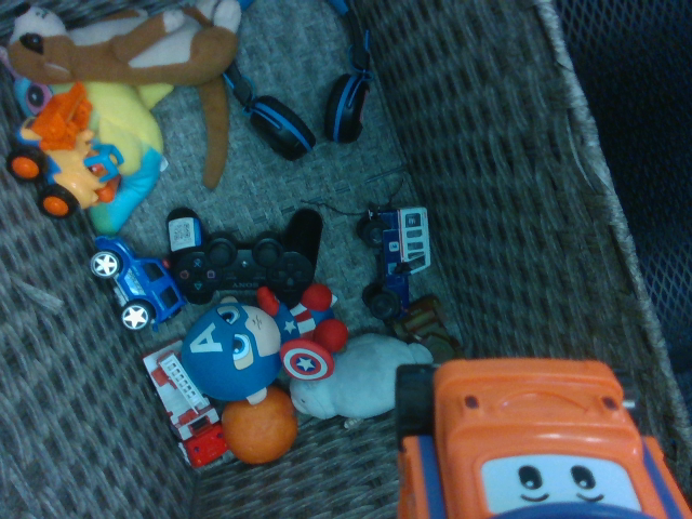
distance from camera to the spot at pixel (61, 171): 13.7in.
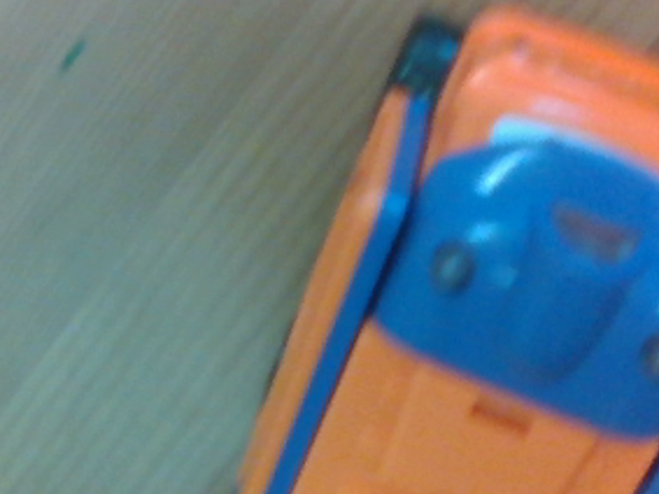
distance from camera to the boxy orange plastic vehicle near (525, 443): 6.6in.
